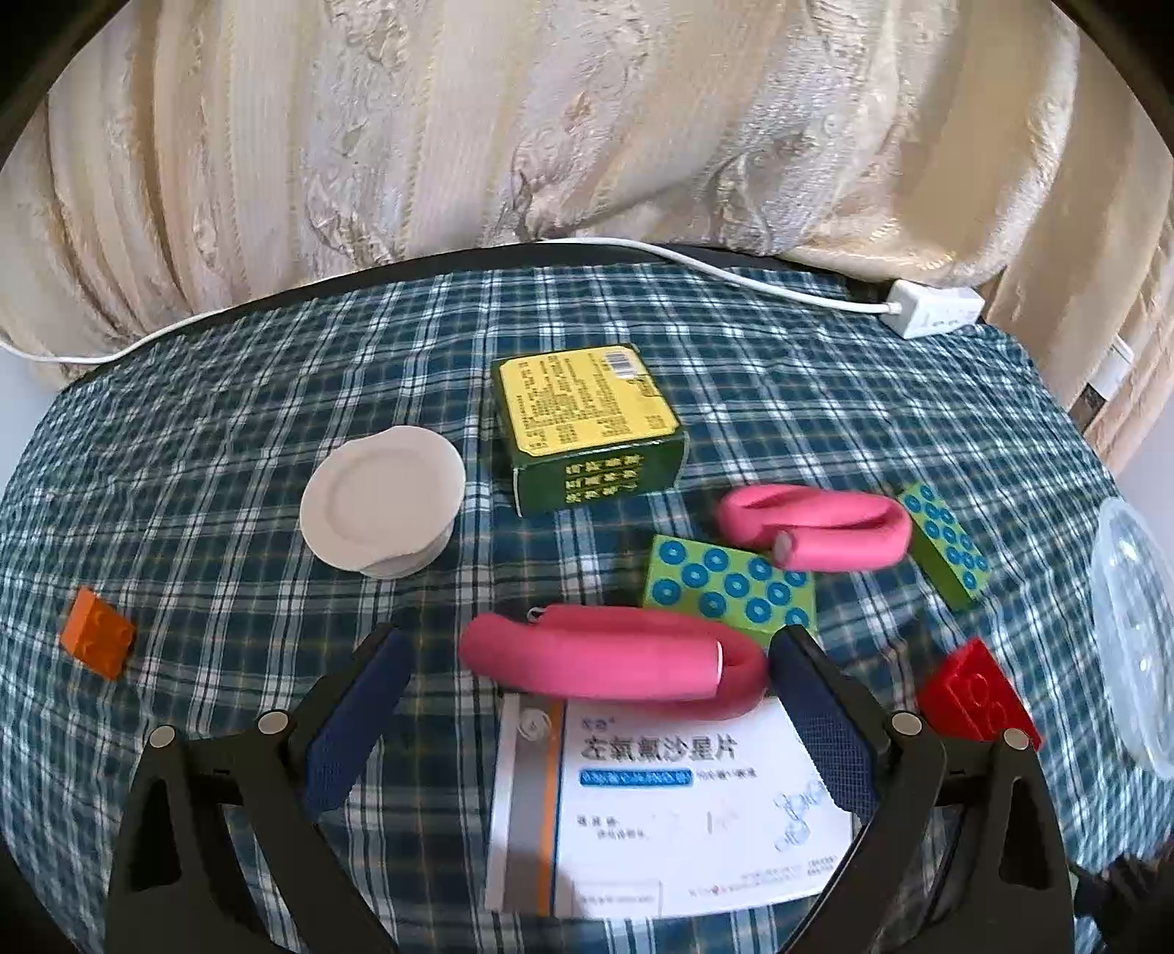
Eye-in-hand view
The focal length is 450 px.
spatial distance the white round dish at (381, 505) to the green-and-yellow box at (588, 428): 8.1 cm
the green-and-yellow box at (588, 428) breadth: 6.5 cm
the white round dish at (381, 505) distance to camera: 15.2 cm
